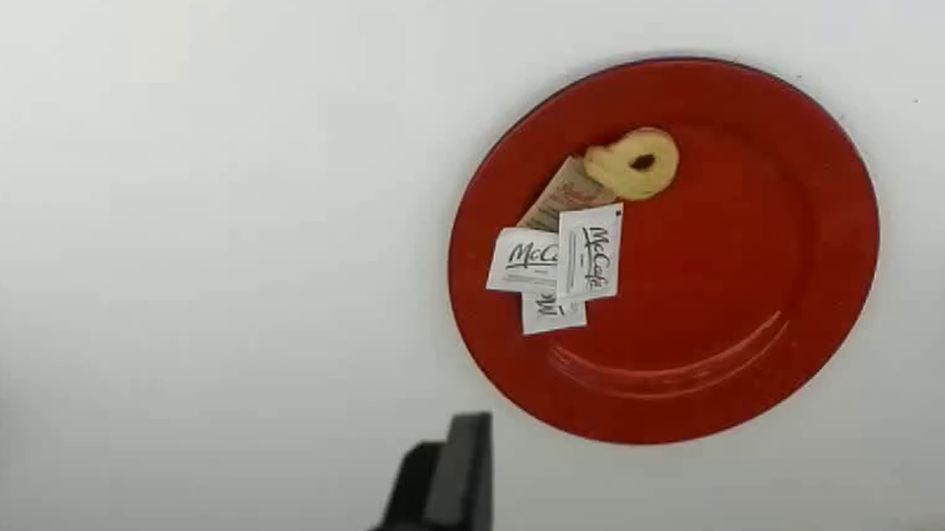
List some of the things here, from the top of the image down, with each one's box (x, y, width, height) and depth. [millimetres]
- red plate: [448, 59, 430, 384]; 582 mm
- brown sugar packet: [518, 156, 100, 76]; 535 mm
- white McCafe packet: [556, 203, 68, 98]; 561 mm
- white McCafe packet: [487, 227, 73, 67]; 555 mm
- white McCafe packet: [521, 293, 66, 42]; 580 mm

